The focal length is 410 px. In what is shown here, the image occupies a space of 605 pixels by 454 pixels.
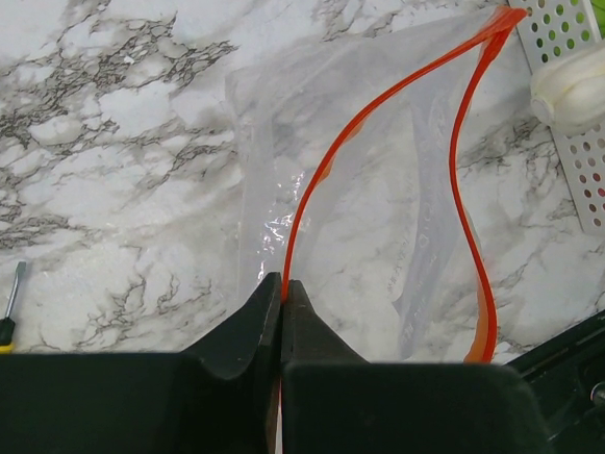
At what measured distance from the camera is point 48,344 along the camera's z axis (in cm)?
33.2

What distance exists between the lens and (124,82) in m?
0.343

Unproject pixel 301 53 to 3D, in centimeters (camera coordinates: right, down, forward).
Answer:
(-0.1, -15.5, 36.8)

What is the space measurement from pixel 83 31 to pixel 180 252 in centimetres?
20.0

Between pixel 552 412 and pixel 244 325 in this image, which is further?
pixel 552 412

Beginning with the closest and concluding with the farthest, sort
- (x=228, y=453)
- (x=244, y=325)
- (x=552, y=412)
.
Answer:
1. (x=228, y=453)
2. (x=244, y=325)
3. (x=552, y=412)

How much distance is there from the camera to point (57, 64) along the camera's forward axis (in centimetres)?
33.5

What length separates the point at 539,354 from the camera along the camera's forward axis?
407mm

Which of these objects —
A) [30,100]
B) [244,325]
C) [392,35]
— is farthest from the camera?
[392,35]

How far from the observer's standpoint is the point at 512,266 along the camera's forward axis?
15.84 inches

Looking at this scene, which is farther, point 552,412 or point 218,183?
point 552,412

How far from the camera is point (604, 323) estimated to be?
16.40 inches

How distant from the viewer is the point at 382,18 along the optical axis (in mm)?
381

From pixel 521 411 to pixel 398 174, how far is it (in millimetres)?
364

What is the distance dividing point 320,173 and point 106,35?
214mm

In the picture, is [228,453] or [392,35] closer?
[228,453]

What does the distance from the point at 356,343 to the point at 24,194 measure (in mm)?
313

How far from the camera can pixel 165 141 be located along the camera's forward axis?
1.144 feet

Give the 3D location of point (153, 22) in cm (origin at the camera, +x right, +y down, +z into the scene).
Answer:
(-12.7, -17.4, 34.8)

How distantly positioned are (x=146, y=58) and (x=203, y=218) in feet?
0.469

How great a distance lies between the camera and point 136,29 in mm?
345

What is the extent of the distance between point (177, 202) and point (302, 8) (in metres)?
0.206

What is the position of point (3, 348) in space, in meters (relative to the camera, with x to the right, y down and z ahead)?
(-0.237, 0.096, 0.315)
